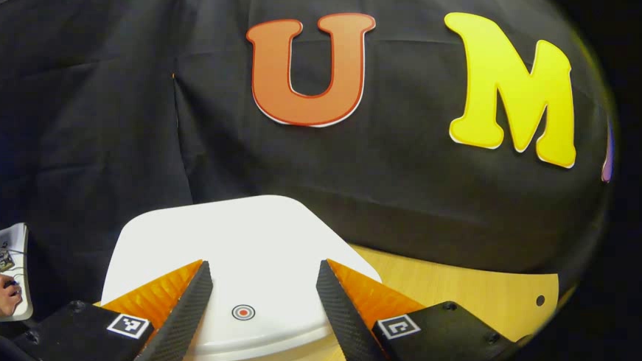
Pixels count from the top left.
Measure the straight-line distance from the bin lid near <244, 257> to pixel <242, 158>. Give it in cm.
Around 46.1 cm, point to point.

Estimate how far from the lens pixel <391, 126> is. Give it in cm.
Approximately 42.7 cm.

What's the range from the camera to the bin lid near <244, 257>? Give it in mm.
The camera is 165 mm from the bin lid near <244, 257>.

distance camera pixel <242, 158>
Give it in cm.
Close to 58.3 cm.

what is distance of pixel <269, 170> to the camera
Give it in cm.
Around 56.1 cm.

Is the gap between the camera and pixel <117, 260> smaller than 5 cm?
No

